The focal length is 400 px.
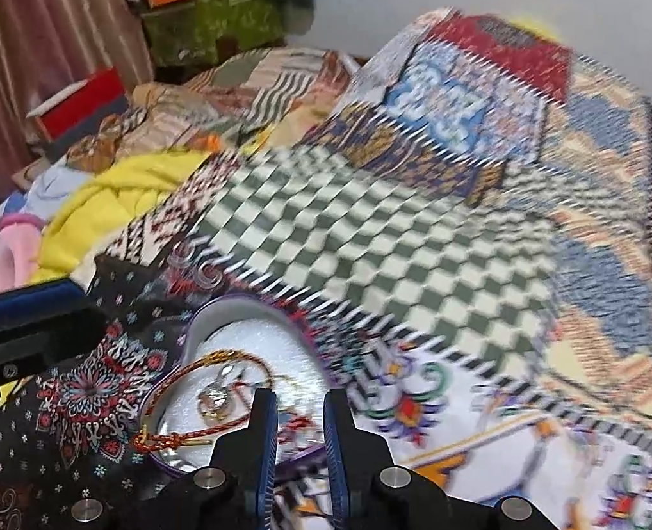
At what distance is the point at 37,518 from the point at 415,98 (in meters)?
0.551

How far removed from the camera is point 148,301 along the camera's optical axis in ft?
0.761

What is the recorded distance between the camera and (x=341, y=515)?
0.067 m

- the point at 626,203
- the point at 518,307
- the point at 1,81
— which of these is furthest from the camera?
the point at 1,81

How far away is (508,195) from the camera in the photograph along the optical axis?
362 mm

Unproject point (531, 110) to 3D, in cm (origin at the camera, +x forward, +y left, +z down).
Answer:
(48.4, -29.6, -22.7)

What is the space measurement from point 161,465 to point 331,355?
0.358 feet

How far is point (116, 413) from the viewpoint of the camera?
193mm

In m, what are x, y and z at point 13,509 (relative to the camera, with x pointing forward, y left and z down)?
(0.149, 0.190, 0.146)

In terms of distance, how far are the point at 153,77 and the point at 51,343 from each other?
180.1 centimetres

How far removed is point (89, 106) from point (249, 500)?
1.169m

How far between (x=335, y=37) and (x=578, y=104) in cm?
126.9

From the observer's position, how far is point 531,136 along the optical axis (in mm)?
463

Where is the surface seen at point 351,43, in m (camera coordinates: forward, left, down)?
(1.467, -0.124, -0.928)

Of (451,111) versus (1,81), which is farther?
(1,81)

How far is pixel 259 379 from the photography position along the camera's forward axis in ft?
0.626

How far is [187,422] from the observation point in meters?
0.176

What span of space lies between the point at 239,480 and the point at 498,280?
197mm

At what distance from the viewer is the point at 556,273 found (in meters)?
0.233

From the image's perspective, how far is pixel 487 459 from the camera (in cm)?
16.2

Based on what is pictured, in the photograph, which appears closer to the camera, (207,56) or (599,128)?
(599,128)

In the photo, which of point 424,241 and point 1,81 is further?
point 1,81

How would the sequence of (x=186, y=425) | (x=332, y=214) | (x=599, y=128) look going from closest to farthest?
1. (x=186, y=425)
2. (x=332, y=214)
3. (x=599, y=128)
